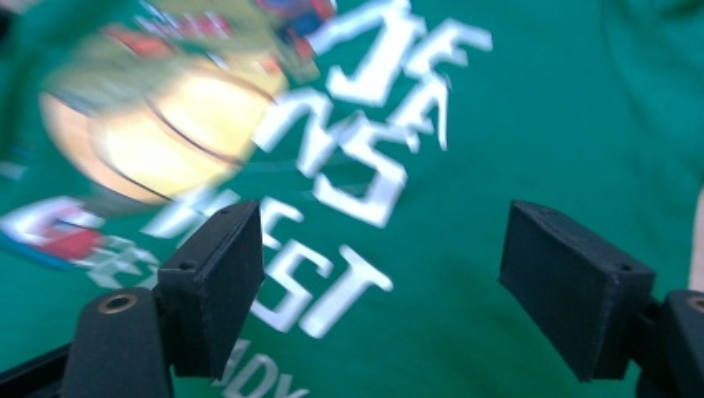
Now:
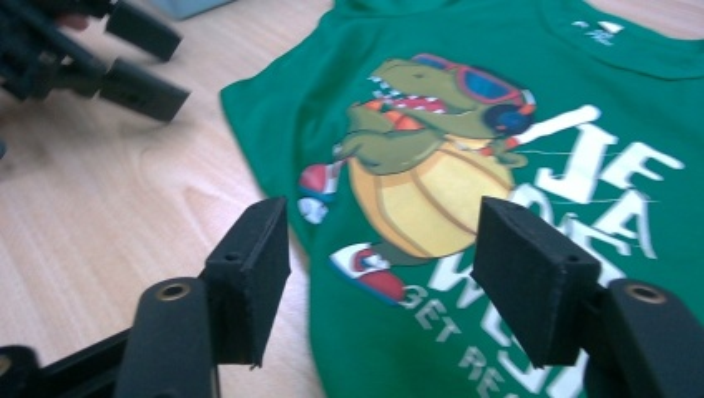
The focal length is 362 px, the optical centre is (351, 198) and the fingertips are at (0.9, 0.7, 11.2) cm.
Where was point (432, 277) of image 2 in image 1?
[151, 222]
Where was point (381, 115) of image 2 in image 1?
[125, 46]
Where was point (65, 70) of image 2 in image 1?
out of view
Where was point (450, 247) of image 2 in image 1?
[192, 182]
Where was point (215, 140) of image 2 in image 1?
out of view
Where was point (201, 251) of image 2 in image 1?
out of view
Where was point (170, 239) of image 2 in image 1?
out of view
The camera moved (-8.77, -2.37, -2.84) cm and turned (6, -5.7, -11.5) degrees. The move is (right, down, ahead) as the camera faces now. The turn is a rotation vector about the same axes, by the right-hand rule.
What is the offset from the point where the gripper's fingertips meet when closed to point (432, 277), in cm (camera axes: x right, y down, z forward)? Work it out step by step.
Match in image 1: (151, 222)
Lens distortion: small
Corrected for the turn = (151, 222) rotated by (-6, 5.7, 11.5) degrees = (190, 223)
Parallax in x = 190 - 432 = -242 px
Pixels from centre = 190 - 351 = -161 px
Depth = (focal length * move right - pixels from centre * move ahead) / parallax = (362 * (-8.77) - (-161) * (-2.84)) / (-242) = (-3174.74 - 457.24) / (-242) = -3631.98 / (-242) = 15.0 cm
Right of the camera = (x - centre x) * depth / focal length = (432 - 351) * 15.0 / 362 = 3.4 cm
Down from the camera = (y - centre y) * depth / focal length = (277 - 198) * 15.0 / 362 = 3.3 cm
From the fingertips = (right, down, depth) - fingertips = (3.4, 3.3, 15.0) - (0.9, 0.7, 11.2) = (2.5, 2.6, 3.8) cm
Would the fingertips close on that exact spot? no
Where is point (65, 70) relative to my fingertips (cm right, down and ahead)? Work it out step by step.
Match in image 1: out of view, so can't triangulate
Depth ~ 16.4 cm
Right of the camera ~ -13.1 cm
Down from the camera ~ -5.9 cm
From the fingertips = (right, down, depth) - fingertips = (-13.1, -5.9, 16.4) - (0.9, 0.7, 11.2) = (-14.0, -6.6, 5.2) cm
Would the fingertips close on that exact spot? no
